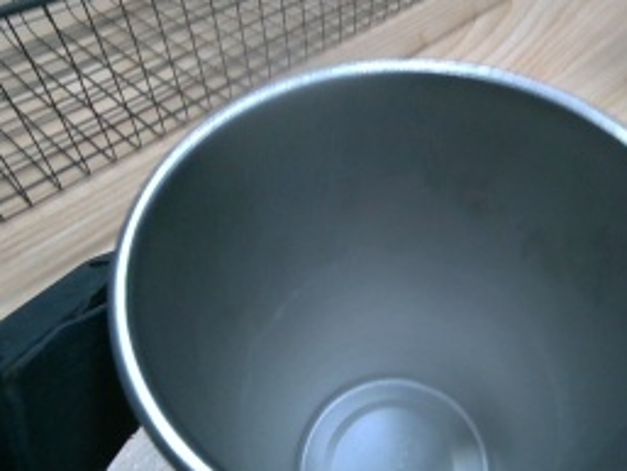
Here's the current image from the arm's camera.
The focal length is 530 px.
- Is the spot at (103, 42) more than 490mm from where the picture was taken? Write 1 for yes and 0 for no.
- 0
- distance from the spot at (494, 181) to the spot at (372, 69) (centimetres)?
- Around 4.0cm
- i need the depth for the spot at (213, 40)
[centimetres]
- Around 31.9cm
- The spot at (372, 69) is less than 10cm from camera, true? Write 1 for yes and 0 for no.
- 1
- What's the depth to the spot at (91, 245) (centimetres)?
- Around 22.5cm
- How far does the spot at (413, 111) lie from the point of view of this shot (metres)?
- Around 0.096m
